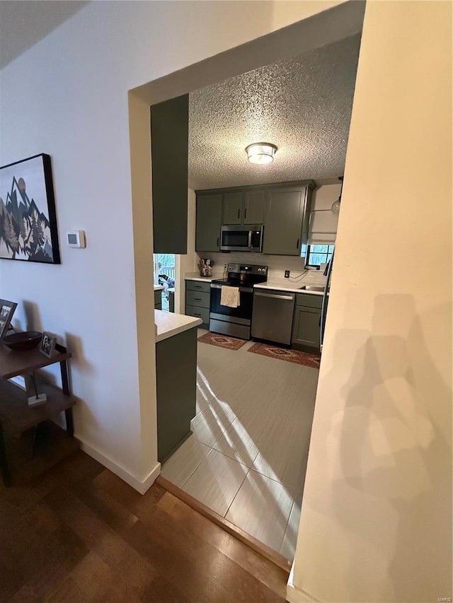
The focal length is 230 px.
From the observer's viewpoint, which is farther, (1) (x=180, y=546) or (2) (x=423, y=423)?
(1) (x=180, y=546)

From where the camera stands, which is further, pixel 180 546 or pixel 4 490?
pixel 4 490

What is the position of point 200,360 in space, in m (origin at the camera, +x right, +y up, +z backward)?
(-0.34, -0.76, -2.97)

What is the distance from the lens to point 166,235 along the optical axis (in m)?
1.27

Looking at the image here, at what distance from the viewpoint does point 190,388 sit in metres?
1.69

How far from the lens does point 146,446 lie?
131 cm

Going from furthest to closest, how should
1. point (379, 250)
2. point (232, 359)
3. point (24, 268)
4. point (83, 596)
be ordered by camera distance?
point (232, 359), point (24, 268), point (83, 596), point (379, 250)

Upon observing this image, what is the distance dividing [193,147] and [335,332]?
2400 mm

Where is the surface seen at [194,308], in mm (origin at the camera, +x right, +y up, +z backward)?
(-582, -128, -4129)

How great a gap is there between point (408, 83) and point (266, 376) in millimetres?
2508

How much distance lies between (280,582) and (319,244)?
3491 mm

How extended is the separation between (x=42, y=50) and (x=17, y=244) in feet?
3.55

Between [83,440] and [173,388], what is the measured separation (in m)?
0.73

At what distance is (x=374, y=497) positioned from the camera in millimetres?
737

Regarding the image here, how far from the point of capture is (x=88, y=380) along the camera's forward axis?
1433 millimetres

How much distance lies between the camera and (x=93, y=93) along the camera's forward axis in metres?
1.04

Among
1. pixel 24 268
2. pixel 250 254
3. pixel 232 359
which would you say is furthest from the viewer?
pixel 250 254

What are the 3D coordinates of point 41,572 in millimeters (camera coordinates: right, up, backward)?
(-790, -1160, -976)

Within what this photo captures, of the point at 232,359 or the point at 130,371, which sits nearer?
the point at 130,371

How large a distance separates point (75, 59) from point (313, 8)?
111 centimetres

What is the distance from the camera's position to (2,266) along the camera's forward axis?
1741 mm

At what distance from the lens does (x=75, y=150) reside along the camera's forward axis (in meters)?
1.15

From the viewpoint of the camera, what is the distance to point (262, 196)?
3.47 meters
